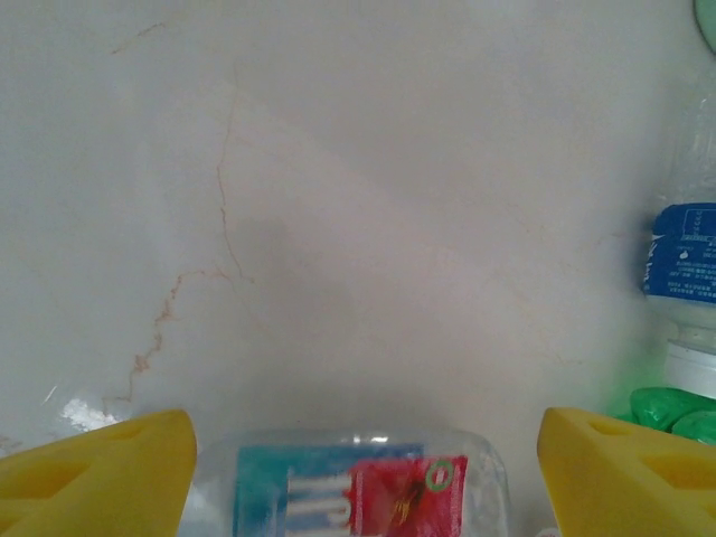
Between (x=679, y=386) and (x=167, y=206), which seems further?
(x=679, y=386)

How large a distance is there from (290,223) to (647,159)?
0.640 feet

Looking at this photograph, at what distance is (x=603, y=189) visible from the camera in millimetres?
231

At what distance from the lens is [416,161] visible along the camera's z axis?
0.676 feet

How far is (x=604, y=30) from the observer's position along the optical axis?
0.741ft

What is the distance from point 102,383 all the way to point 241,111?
0.127 metres

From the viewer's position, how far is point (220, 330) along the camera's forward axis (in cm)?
19.0

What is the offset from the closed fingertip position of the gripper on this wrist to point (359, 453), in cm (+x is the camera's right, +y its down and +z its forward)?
(-0.1, 3.4, 7.0)

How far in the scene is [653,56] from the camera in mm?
234

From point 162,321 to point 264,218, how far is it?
61 millimetres

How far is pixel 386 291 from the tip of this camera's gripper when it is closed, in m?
0.116

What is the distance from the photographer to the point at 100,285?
17.8cm

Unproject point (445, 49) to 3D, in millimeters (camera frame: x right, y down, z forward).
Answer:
(41, -103, 207)

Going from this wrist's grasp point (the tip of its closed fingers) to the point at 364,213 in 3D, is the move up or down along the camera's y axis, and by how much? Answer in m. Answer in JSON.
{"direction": "up", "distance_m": 0.060}

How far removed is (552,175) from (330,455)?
17.1cm

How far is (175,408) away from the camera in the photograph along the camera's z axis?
7.37 inches

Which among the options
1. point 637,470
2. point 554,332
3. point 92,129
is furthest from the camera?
point 554,332

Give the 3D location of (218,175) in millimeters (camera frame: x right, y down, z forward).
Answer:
(-59, -39, 186)

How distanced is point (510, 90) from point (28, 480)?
0.229m

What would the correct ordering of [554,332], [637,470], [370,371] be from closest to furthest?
[637,470]
[370,371]
[554,332]

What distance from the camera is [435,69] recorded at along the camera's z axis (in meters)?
0.206

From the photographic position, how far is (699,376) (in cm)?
20.4

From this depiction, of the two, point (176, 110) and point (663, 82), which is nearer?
point (176, 110)

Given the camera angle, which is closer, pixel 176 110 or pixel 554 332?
pixel 176 110

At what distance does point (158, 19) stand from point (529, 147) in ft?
0.582

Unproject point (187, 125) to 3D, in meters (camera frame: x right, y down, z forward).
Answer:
(-0.071, -0.059, 0.183)

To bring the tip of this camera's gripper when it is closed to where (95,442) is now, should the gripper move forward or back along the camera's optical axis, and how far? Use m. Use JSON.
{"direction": "back", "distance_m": 0.017}
